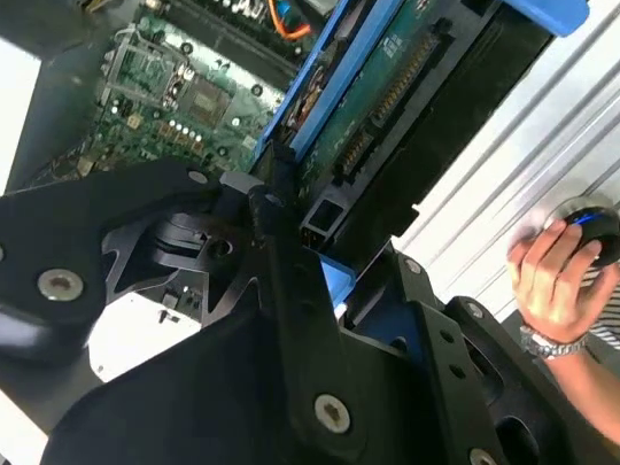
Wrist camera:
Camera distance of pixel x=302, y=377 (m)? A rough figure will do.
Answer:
0.07 m
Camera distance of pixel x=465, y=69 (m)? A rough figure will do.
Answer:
0.10 m
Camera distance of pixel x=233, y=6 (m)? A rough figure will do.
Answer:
0.38 m
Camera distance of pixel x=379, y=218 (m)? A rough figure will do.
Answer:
0.13 m
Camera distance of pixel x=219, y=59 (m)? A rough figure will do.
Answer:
0.41 m
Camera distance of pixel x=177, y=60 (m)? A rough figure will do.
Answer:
0.42 m
